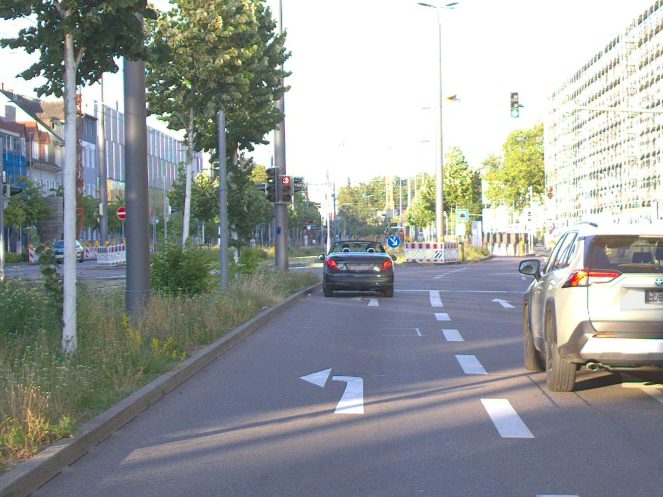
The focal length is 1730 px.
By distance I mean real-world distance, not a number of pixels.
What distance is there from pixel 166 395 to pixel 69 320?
4.10 metres

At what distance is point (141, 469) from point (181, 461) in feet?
1.70

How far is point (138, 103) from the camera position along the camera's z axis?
930 inches

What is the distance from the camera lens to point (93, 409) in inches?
525

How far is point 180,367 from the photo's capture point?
1777cm

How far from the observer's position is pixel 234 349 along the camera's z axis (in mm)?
21392

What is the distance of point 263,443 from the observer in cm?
1274

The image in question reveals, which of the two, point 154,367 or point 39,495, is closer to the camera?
point 39,495

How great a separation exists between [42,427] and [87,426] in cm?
43

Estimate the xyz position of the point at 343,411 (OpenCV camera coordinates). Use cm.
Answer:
(11, 141, 1503)

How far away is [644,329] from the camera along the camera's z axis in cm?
1534

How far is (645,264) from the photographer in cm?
1546

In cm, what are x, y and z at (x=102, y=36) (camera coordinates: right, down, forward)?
(-246, -227, 1862)

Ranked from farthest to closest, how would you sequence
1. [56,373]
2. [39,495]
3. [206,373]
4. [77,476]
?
[206,373]
[56,373]
[77,476]
[39,495]

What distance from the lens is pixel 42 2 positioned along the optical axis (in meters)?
18.5

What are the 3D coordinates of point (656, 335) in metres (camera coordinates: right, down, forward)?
(2.91, 0.78, 15.37)

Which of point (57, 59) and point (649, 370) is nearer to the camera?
point (649, 370)

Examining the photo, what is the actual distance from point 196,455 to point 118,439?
0.76 meters

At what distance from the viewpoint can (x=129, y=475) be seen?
10907mm

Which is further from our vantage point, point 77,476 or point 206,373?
point 206,373

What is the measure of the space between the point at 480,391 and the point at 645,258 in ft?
8.01

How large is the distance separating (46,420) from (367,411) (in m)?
4.19

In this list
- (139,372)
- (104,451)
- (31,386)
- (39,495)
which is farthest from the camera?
(139,372)
